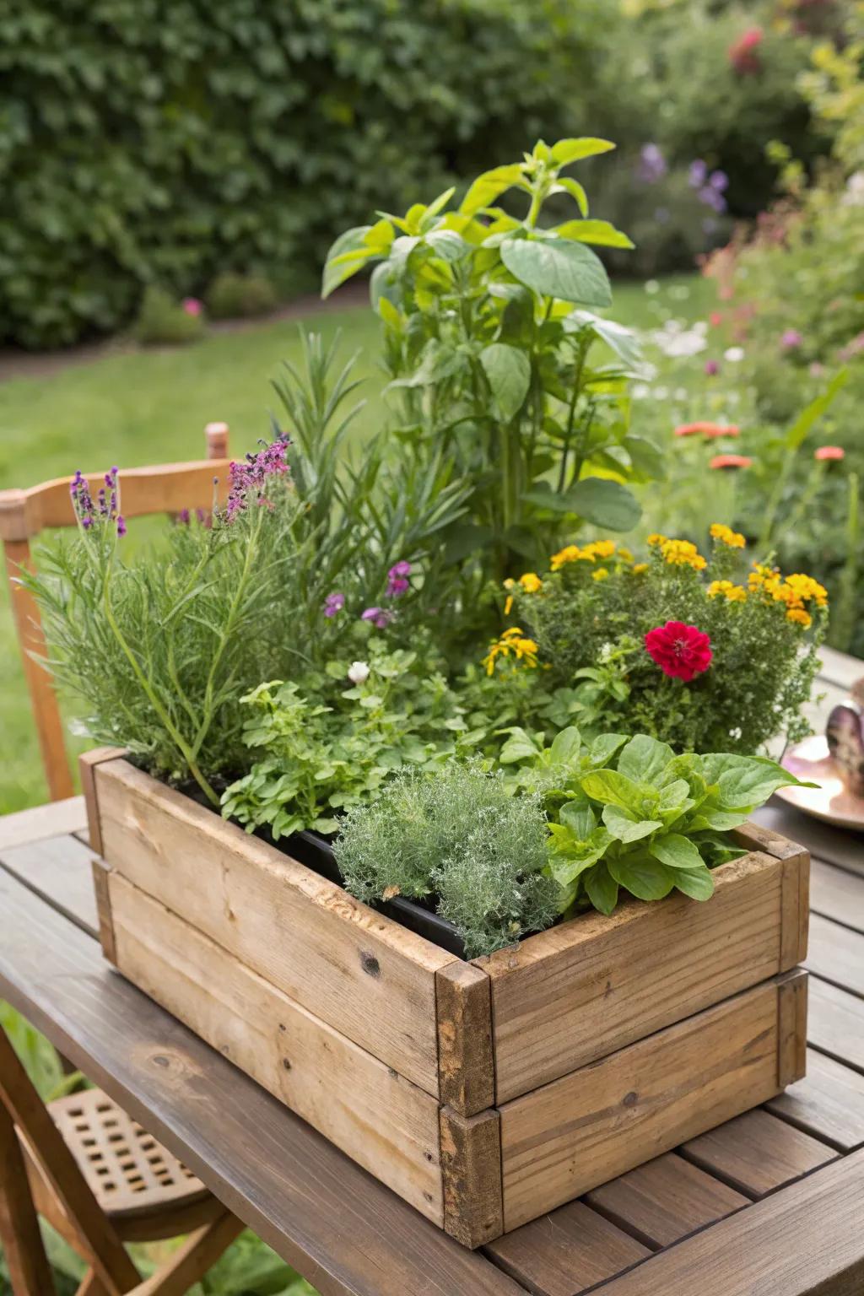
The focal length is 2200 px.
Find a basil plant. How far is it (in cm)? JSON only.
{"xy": [510, 353], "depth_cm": 199.5}
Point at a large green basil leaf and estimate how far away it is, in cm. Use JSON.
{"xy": [558, 270], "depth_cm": 193.4}
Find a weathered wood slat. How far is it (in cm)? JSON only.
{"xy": [278, 919], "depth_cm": 171.2}
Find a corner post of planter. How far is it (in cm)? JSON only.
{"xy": [96, 843], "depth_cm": 197.0}
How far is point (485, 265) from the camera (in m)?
2.064
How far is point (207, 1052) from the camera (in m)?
1.831
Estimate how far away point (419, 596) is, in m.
2.110
